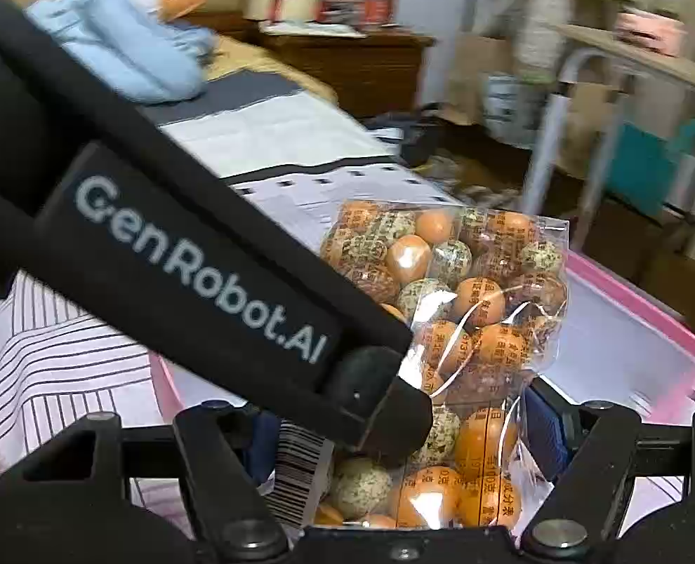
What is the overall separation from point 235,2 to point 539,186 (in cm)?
81.8

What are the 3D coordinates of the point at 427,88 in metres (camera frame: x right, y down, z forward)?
(0.272, -0.685, 1.750)

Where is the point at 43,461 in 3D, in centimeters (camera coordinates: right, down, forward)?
(-5.0, 2.9, 7.1)

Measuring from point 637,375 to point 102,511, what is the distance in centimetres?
34.4

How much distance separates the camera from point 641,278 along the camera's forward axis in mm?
1207

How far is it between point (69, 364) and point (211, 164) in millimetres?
381

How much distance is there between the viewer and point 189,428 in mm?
88

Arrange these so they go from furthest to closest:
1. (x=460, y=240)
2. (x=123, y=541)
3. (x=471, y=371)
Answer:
(x=460, y=240), (x=471, y=371), (x=123, y=541)

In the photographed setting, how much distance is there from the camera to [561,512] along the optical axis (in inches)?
2.30

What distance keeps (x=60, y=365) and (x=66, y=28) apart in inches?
26.32

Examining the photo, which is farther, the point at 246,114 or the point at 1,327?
the point at 246,114

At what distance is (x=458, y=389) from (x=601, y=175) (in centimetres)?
121.4

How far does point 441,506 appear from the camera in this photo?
0.110 meters

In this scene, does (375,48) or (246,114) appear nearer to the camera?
(246,114)

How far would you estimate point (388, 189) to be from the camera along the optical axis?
2.113ft

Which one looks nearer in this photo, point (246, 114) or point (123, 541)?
point (123, 541)

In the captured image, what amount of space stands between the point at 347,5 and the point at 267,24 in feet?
0.748

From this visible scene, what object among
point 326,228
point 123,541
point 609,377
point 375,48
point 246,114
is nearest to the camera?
point 123,541

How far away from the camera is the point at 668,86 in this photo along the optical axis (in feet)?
4.430

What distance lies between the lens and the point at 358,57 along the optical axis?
113.5 cm

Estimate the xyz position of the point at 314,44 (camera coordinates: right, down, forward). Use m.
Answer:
(-0.082, -0.515, 1.061)

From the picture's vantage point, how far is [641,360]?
0.308m

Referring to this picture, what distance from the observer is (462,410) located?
11.4 centimetres
